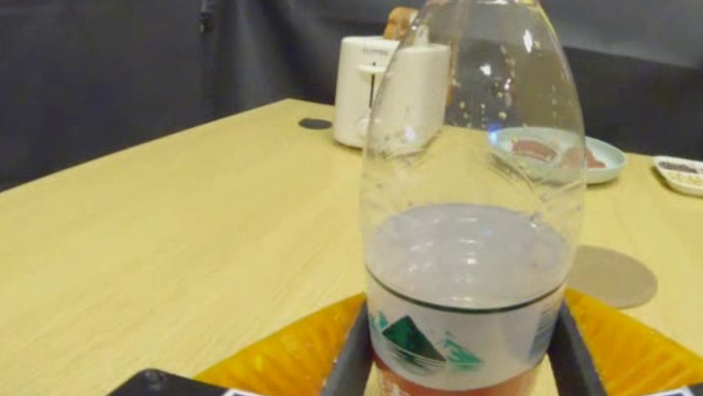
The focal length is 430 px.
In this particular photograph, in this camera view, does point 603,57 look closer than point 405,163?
No

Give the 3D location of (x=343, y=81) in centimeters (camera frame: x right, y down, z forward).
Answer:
(-1.4, -17.0, 54.2)

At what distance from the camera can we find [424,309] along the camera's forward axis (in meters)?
0.104

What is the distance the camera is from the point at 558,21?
2.169ft

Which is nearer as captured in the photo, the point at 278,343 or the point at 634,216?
the point at 278,343

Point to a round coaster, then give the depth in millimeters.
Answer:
(612, 276), 299 millimeters

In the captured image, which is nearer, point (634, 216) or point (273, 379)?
point (273, 379)

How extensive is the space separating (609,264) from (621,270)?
13mm

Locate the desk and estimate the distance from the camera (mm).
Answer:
(155, 261), 319 mm

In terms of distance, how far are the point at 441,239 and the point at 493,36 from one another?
0.054 metres

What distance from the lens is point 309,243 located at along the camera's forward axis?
1.180ft

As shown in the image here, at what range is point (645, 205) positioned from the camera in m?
0.415

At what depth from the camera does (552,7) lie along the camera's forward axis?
0.655 meters

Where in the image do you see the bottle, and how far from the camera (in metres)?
[469,223], 0.095 metres

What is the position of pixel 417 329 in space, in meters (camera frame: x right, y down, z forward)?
(0.015, 0.040, 0.108)

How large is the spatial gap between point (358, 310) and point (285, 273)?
181 mm

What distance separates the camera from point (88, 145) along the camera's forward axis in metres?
0.763

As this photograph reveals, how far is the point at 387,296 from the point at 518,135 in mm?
58

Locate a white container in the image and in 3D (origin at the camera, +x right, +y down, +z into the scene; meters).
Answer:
[389,93], at (0.009, -0.028, 0.099)

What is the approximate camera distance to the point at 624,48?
0.637m

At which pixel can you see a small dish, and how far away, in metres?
[551, 147], 0.089 metres

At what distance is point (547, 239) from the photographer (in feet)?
0.313
